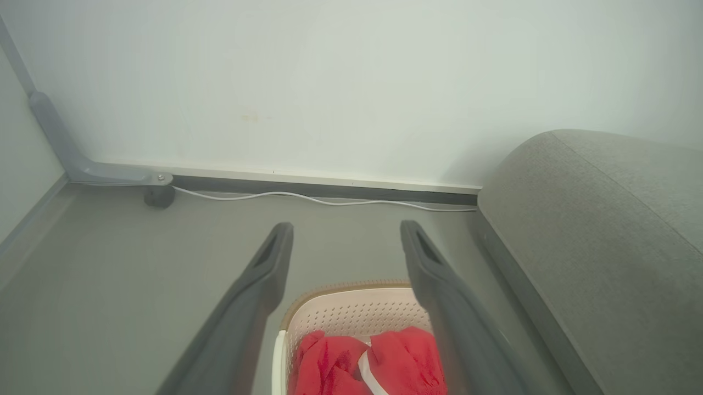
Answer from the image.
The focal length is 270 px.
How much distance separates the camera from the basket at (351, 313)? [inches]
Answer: 17.2 in
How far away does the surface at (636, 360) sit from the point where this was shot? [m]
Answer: 0.342 m
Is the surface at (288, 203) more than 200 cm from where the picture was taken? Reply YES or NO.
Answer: NO
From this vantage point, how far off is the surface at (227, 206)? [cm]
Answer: 66.9 cm
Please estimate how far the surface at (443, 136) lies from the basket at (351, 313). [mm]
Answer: 492 mm
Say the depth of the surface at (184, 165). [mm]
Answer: 643 mm
